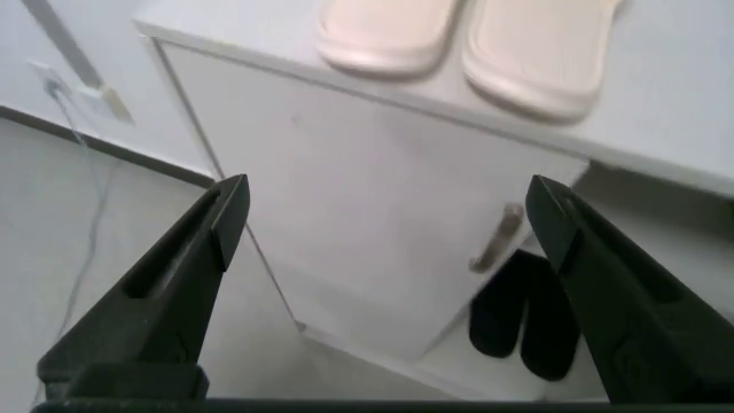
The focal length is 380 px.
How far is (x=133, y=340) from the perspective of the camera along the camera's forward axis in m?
0.064

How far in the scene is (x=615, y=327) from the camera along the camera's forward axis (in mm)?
81

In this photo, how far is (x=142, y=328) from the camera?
66mm

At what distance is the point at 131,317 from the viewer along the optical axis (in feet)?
0.223

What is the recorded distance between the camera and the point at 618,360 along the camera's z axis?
0.080m

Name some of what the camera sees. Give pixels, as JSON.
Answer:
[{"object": "black slippers", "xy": [531, 317]}]

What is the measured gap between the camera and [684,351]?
64 millimetres
